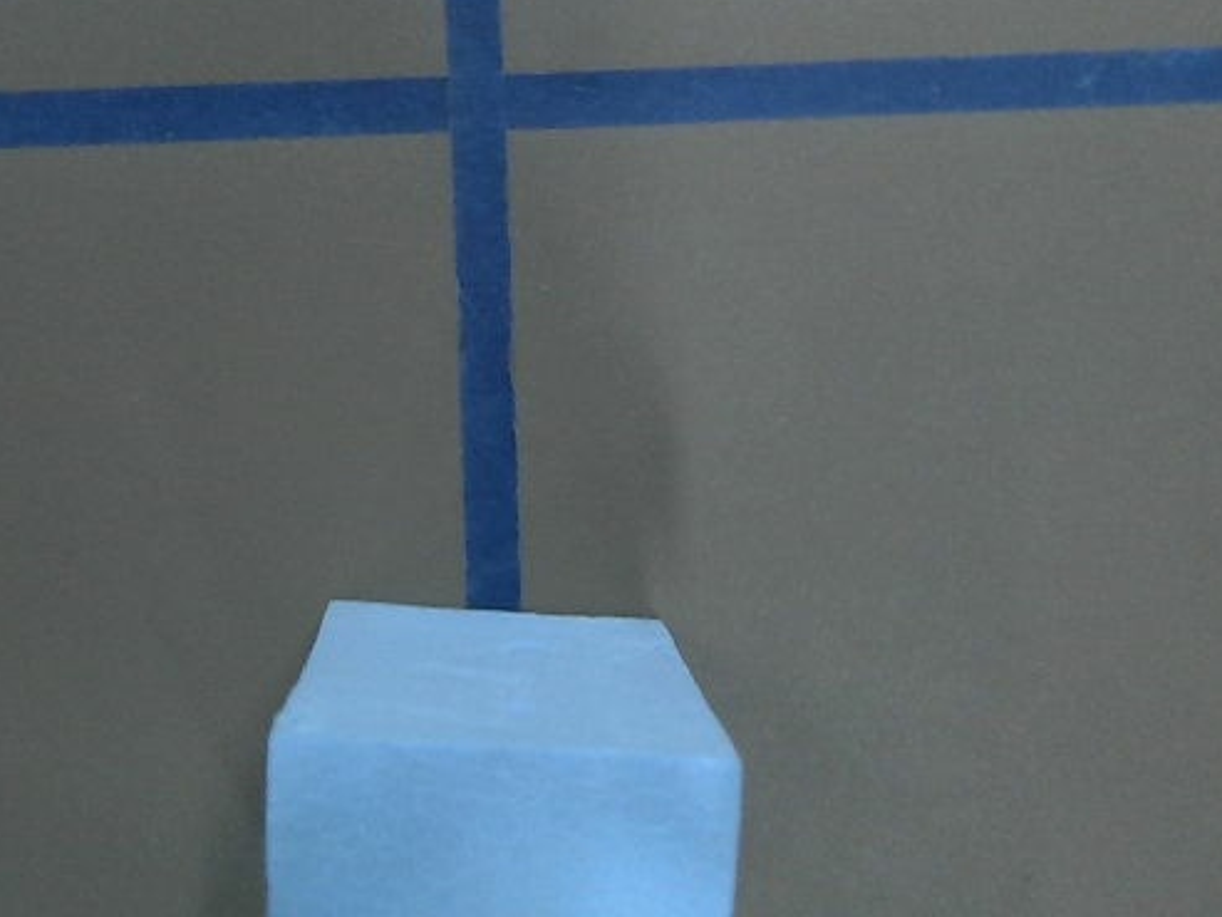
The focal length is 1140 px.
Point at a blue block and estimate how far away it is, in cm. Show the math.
Pixel: (474, 762)
Edges: (268, 759), (737, 759)
Span in the image = 737 - 268 = 469 px
True span ≈ 5.8 cm
Depth = focal length · true span / span in the image = 1140 · 5.8 / 469 = 14.1 cm
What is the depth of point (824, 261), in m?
0.20
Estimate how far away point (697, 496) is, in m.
0.20
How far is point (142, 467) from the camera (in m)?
0.20
